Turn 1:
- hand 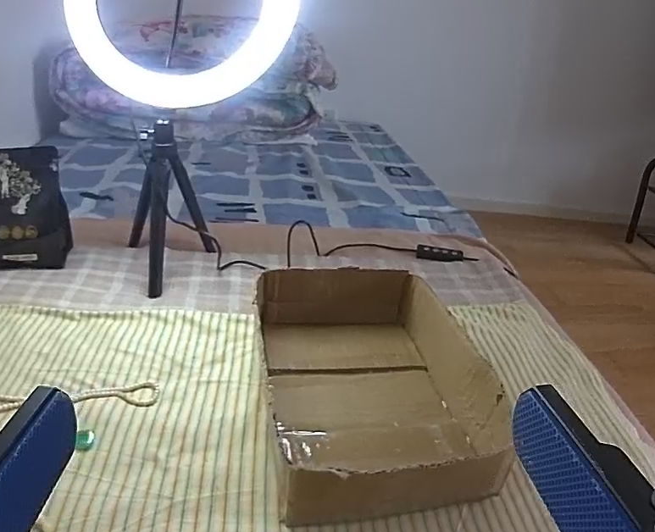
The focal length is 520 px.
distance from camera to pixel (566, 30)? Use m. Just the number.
1.701
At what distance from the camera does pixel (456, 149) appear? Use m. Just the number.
1.883
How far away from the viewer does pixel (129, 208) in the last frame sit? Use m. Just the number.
0.803
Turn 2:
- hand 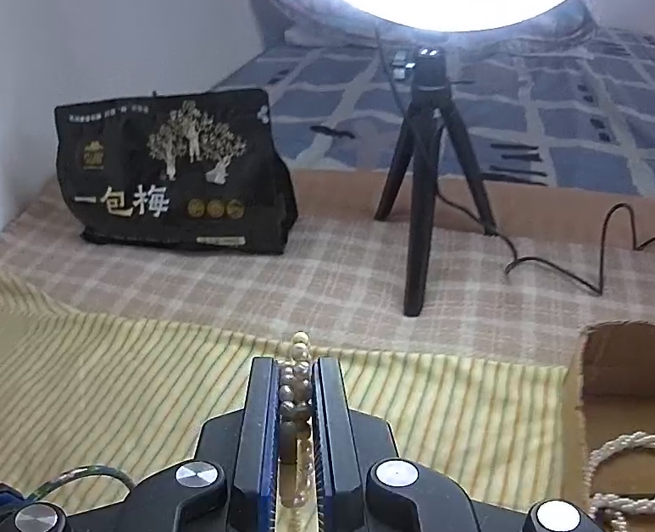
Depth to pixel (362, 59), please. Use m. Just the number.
1.002
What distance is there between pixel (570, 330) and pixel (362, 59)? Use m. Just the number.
0.794
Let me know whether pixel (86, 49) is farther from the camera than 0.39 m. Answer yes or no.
yes
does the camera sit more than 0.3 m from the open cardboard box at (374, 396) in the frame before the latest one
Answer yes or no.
yes
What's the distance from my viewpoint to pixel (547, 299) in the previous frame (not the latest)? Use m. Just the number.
1.380
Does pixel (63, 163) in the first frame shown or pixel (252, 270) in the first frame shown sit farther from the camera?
pixel (63, 163) in the first frame shown
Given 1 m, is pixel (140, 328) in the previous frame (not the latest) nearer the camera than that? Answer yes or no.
yes
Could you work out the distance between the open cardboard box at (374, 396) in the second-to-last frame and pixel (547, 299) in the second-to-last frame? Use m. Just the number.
1.101
